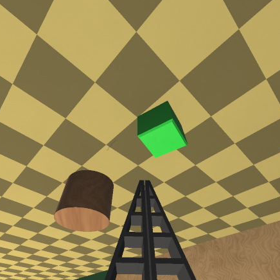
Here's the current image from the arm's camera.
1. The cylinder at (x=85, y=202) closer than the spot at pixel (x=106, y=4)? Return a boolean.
False
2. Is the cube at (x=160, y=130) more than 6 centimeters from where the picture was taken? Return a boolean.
True
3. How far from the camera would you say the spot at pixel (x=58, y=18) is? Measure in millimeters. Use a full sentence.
The distance between the lens and the spot at pixel (x=58, y=18) is 79 millimeters.
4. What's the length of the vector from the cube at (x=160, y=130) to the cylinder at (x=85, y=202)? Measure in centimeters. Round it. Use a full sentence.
The cube at (x=160, y=130) and the cylinder at (x=85, y=202) are 8 centimeters apart.
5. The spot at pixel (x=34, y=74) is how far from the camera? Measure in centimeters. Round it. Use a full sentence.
Measured from the camera, the spot at pixel (x=34, y=74) is 10 centimeters away.
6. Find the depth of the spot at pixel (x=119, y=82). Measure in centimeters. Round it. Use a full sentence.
The distance from the camera to the spot at pixel (x=119, y=82) is 10 centimeters.
